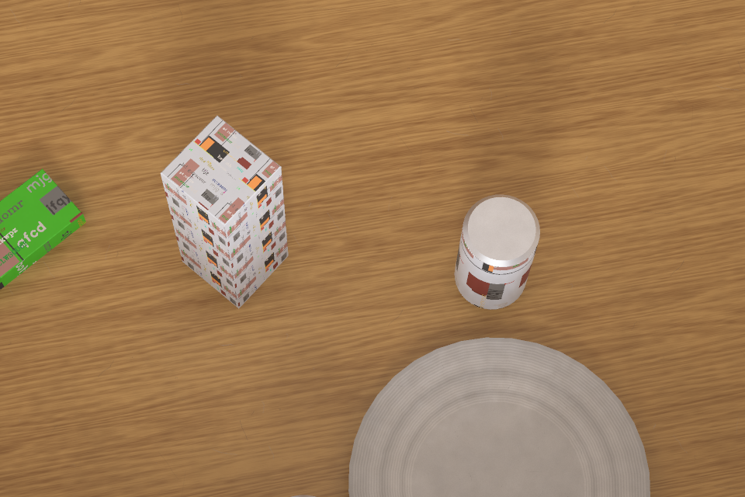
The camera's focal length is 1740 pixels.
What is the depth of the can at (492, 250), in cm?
146.5
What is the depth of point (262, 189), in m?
1.40
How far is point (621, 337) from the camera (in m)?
1.57
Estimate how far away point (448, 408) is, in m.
1.54
